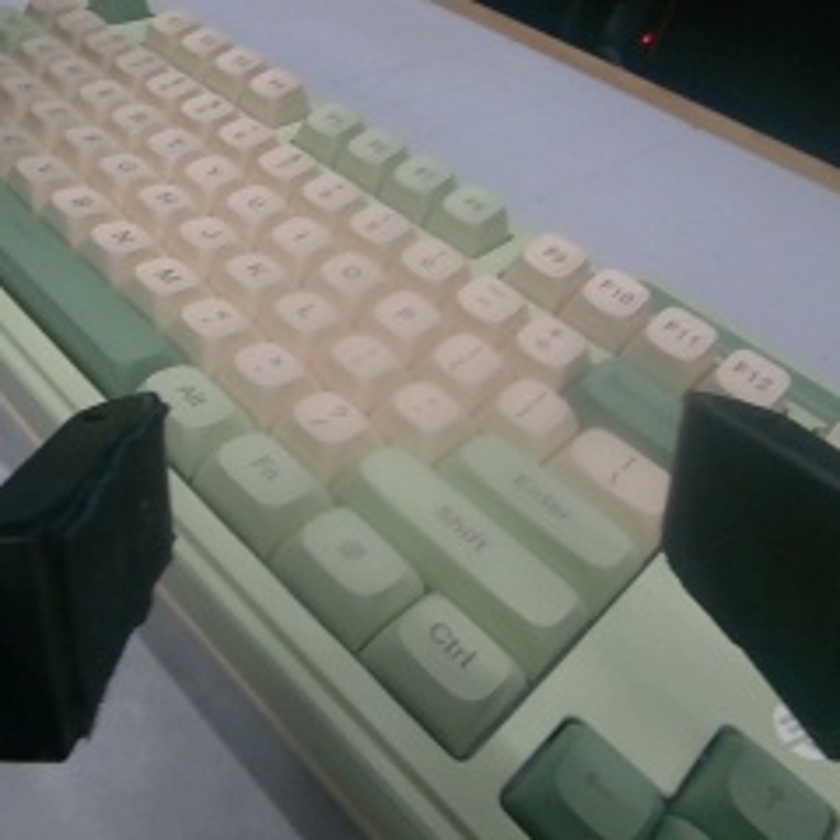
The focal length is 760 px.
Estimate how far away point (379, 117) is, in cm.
33.3
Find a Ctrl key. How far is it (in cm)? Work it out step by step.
Position in the image: (449, 673)
Opposite edges: (395, 619), (496, 720)
Apparent span = sqrt((496 - 395)^2 + (720 - 619)^2) = 143 px
Real span: about 2.2 cm
Distance = focal length * real span / apparent span = 760 * 2.2 / 143 = 11.7 cm
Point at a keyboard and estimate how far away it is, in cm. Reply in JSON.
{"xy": [162, 229], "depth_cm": 19.4}
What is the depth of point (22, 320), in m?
0.170
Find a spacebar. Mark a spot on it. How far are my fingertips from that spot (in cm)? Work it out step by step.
Where the fingertips would meet: pixel (413, 445), depth: about 11.0 cm
Spacebar: pixel (110, 341), depth: about 16.0 cm
Forward = object depth - fingertip depth = 16.0 - 11.0 = 5.0 cm
Right of the fingertips: about -6.0 cm
Down from the fingertips: about -2.0 cm
Straight-line distance = sqrt(forward^2 + right^2 + down^2) = sqrt(5.0^2 + (-6.0)^2 + (-2.0)^2) = 8.1 cm
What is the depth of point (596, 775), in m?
0.110
